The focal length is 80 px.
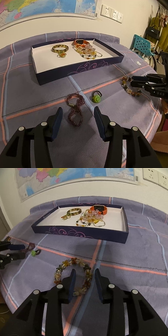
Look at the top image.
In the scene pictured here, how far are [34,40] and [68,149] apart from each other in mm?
404

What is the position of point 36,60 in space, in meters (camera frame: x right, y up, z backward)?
(-0.141, 0.073, -0.203)

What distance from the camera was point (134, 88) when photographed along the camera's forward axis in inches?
7.61

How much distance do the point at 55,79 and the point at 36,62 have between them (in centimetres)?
10.1

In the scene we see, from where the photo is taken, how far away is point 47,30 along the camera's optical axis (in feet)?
0.966

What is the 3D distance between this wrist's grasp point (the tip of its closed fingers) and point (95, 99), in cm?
3.8

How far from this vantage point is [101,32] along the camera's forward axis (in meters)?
0.465

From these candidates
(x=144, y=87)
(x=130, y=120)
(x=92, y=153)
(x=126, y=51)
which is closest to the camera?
(x=92, y=153)

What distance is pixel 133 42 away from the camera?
2.381ft

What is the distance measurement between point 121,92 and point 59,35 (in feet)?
1.213

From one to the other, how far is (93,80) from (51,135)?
149mm

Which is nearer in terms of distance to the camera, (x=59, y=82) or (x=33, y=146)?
(x=33, y=146)

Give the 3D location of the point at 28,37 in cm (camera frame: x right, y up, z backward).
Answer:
(-25.3, 22.8, -25.7)

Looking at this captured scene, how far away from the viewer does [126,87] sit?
7.26 inches

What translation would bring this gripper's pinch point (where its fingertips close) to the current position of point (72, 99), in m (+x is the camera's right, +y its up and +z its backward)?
(-0.010, 0.015, -0.013)

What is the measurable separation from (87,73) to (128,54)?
0.346 metres

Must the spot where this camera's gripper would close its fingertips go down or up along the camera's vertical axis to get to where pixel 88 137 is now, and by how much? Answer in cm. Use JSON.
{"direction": "down", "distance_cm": 3.6}

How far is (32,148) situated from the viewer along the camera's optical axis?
6.7 centimetres

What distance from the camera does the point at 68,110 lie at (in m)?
0.124

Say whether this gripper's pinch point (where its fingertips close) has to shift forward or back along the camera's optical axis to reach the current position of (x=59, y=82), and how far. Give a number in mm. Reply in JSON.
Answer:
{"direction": "forward", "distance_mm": 35}

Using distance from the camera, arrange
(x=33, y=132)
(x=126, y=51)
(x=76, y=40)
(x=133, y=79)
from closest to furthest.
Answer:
(x=33, y=132) → (x=133, y=79) → (x=76, y=40) → (x=126, y=51)

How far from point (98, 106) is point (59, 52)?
7.84 inches

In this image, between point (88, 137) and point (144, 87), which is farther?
point (144, 87)

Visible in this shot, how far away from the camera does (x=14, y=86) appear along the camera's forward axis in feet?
0.424

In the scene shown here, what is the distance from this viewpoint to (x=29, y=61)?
7.64 inches

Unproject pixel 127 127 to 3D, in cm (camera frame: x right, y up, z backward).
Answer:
(8.4, -8.0, -11.6)

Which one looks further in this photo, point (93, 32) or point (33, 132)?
point (93, 32)
